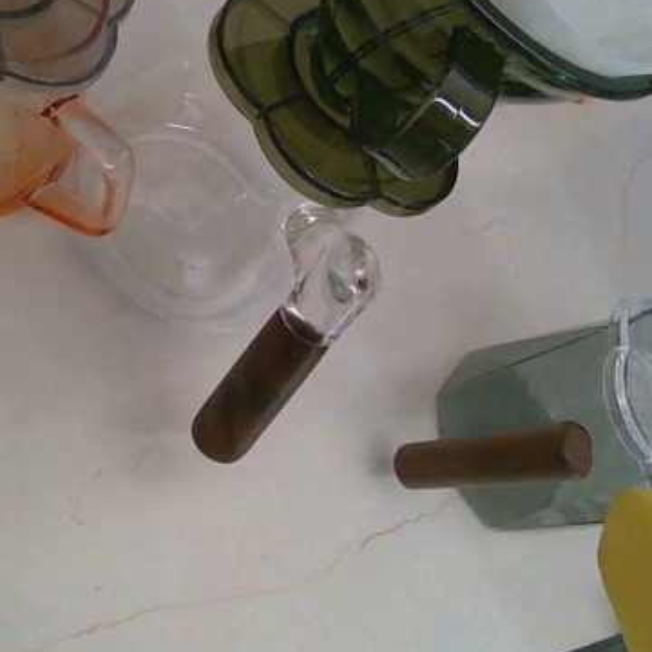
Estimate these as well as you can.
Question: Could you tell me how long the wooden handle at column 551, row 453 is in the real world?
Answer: My estimate is 8.1 cm.

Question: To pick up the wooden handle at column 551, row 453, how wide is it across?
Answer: About 1.7 cm, judging by the image.

